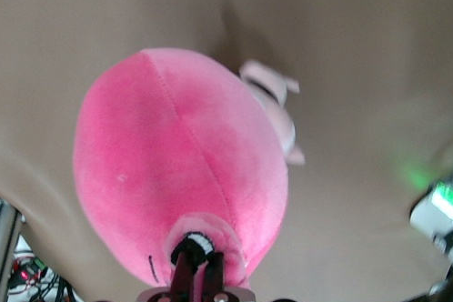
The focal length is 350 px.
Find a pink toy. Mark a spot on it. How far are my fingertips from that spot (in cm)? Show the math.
Where the fingertips would meet: pixel (201, 270), depth ≈ 16.4 cm
Pink toy: pixel (172, 159), depth ≈ 17.6 cm
Ahead = object depth - fingertip depth = 17.6 - 16.4 = 1.2 cm
Right of the fingertips ≈ -1.5 cm
Down from the fingertips ≈ -5.1 cm
Distance = √(ahead² + right² + down²) = √(1.2² + (-1.5)² + (-5.1)²) = 5.4 cm
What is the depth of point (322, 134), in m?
0.764
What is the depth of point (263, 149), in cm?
19.2
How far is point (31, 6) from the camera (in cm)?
47.5
